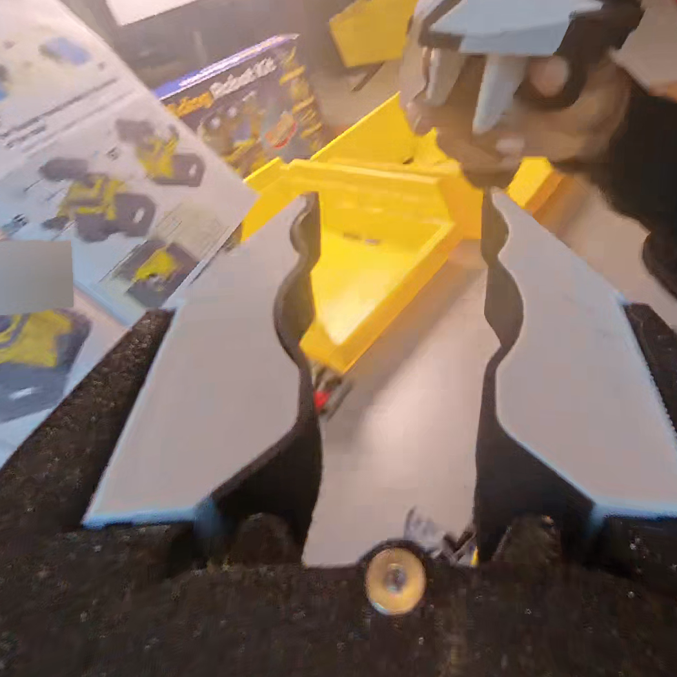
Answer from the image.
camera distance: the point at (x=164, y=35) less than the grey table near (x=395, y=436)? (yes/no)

No.

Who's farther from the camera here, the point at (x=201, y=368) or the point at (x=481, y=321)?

point at (x=481, y=321)

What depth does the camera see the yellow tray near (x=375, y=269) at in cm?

62.6

